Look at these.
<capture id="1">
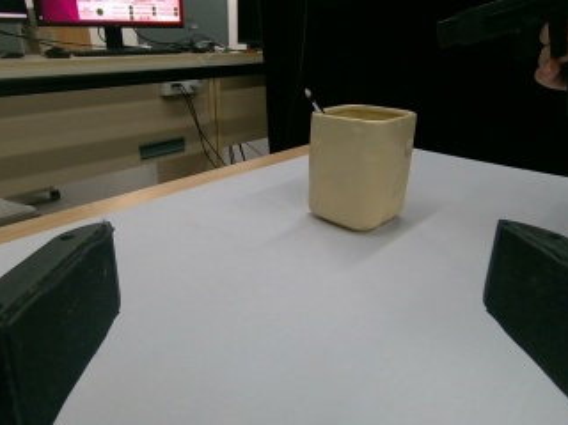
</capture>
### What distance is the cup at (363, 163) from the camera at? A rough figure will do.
35 centimetres

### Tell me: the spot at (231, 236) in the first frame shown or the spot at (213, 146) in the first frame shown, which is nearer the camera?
the spot at (231, 236) in the first frame shown

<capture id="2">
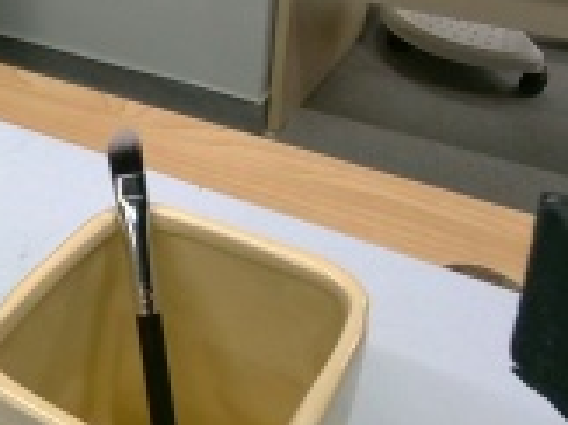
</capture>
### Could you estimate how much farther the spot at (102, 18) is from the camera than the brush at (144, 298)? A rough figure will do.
142 centimetres

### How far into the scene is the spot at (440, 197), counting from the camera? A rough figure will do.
46 centimetres

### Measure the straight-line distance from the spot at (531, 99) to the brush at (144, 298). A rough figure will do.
181 centimetres

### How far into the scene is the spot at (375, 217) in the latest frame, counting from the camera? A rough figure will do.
44 centimetres

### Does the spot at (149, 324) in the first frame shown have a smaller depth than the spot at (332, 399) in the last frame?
no

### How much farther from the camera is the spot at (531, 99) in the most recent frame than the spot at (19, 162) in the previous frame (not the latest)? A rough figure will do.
67 centimetres

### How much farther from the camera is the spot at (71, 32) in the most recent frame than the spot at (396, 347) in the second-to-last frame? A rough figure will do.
144 centimetres

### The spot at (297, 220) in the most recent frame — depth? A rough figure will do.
41 centimetres

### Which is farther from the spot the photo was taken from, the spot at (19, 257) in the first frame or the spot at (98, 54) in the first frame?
the spot at (98, 54) in the first frame

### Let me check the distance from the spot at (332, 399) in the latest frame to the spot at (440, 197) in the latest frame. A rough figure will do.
30 centimetres

